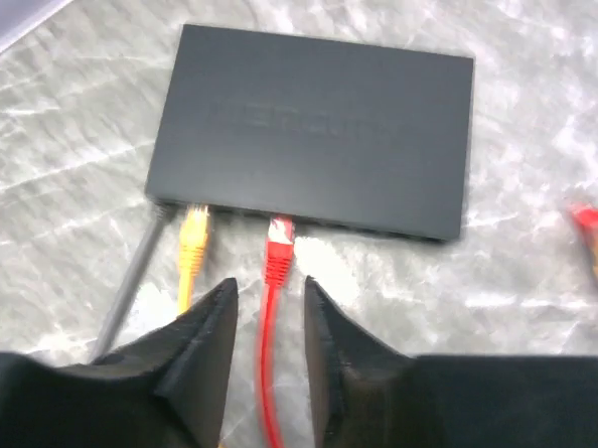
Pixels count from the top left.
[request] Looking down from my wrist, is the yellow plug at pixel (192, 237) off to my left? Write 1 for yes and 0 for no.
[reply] 1
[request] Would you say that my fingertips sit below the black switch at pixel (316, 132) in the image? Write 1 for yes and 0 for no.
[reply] 1
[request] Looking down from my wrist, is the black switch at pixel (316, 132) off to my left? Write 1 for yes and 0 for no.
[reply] 0
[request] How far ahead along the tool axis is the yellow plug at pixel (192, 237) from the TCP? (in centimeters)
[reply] 5.2
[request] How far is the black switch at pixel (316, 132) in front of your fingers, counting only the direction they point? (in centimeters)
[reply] 9.8
